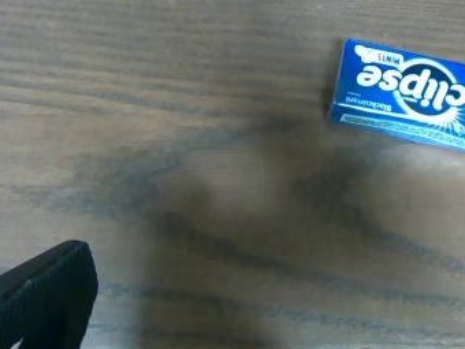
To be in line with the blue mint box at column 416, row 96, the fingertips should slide 5 cm to the right.
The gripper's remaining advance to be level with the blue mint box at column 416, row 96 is 11 cm.
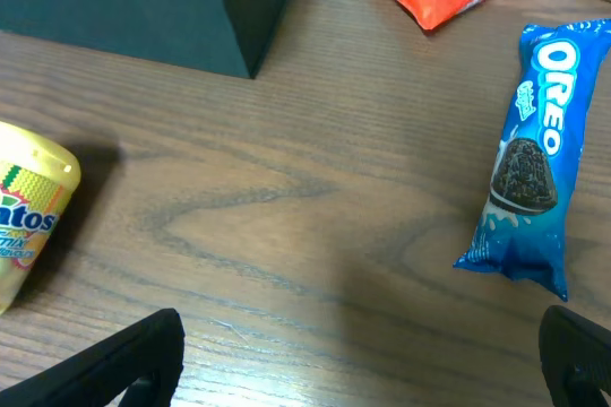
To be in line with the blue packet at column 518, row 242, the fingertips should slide 8 cm to the right.
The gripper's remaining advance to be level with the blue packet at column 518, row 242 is 8 cm.
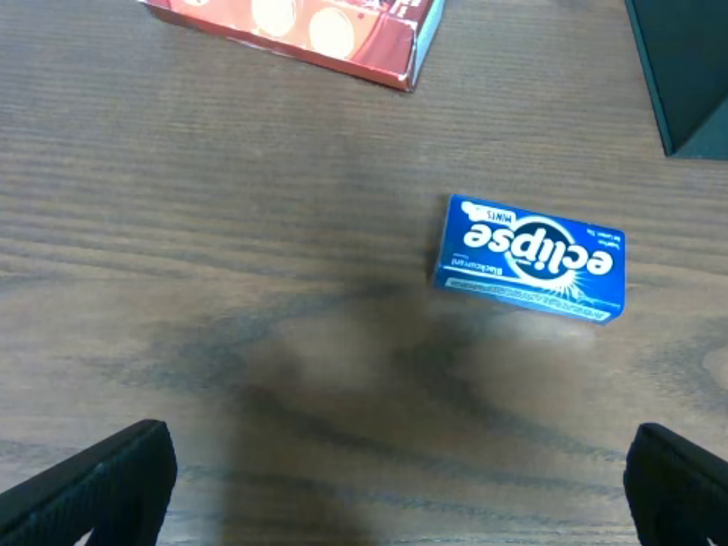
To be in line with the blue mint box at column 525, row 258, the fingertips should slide 5 cm to the right.
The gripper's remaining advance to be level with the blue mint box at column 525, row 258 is 11 cm.
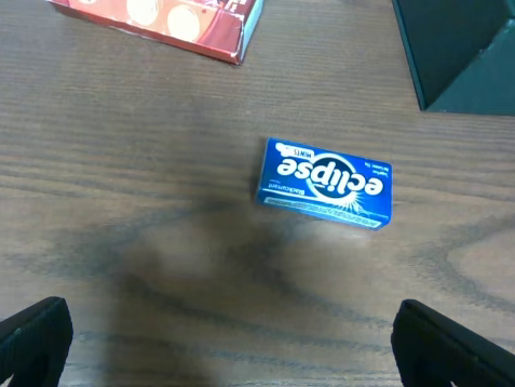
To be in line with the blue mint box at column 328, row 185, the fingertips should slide 6 cm to the right.
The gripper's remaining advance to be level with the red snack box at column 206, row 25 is 18 cm.
